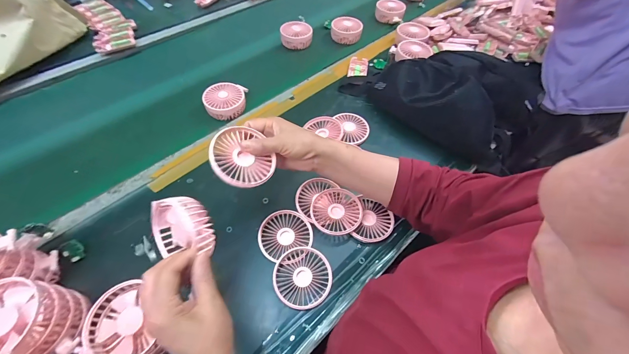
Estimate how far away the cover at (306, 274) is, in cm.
42.6
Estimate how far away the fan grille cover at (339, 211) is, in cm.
48.6
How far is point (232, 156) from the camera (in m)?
0.367
